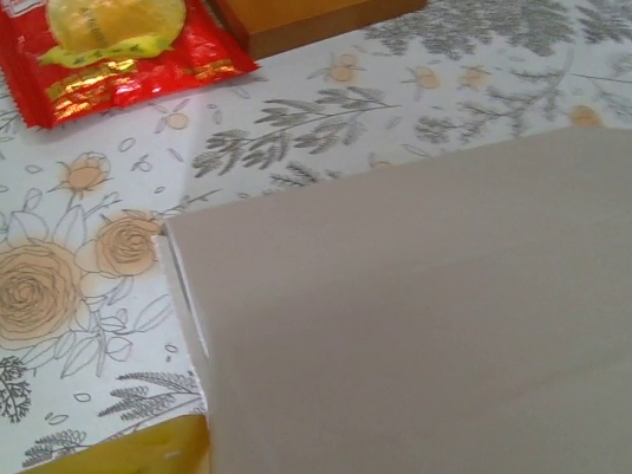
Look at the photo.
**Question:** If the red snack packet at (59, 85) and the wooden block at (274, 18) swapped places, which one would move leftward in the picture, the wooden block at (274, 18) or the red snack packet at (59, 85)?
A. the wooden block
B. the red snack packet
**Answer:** A.

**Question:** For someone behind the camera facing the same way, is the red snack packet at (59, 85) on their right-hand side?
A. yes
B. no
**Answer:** B.

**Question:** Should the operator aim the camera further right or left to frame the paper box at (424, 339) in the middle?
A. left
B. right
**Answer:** B.

